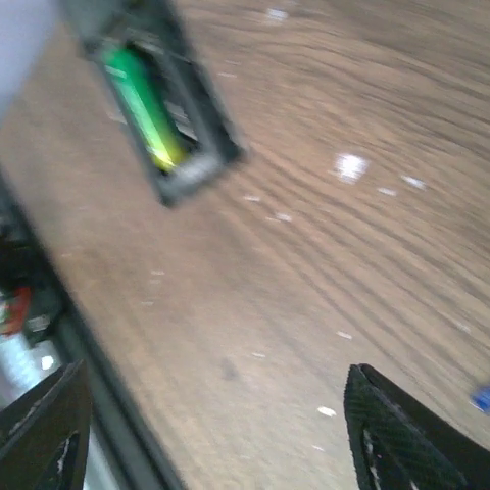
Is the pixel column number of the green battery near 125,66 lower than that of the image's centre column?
yes
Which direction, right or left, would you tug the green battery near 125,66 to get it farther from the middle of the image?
left
